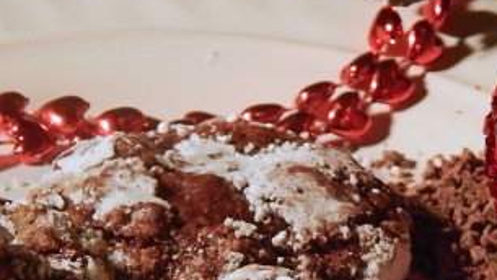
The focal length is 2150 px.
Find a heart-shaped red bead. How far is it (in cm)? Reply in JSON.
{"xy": [123, 121], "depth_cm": 37.7}
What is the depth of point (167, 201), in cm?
33.8
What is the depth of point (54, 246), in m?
0.317
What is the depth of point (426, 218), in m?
0.367
